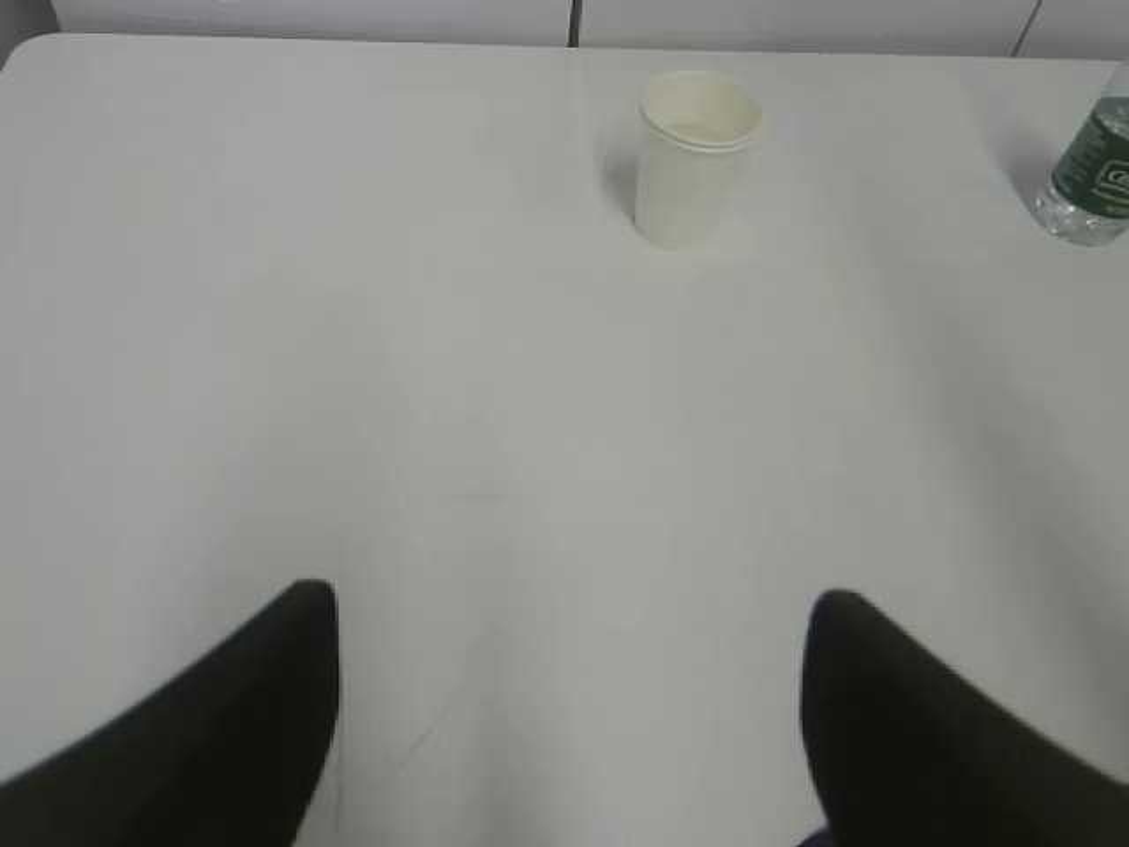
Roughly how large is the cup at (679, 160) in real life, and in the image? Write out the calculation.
True size ~ 10.2 cm
Endpoints: (648, 239), (715, 74)
Size in pixels = sqrt((715 - 648)**2 + (239 - 74)**2) = 178 px
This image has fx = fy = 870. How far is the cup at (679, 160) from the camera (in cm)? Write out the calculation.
Depth = focal length * true size / size in pixels = 870 * 10.2 / 178 = 49.9 cm
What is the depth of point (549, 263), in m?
0.521
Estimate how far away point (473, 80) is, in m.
0.643
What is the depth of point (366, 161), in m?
0.571
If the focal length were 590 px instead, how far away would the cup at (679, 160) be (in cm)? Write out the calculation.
Depth = focal length * true size / size in pixels = 590 * 10.2 / 178 = 33.8 cm
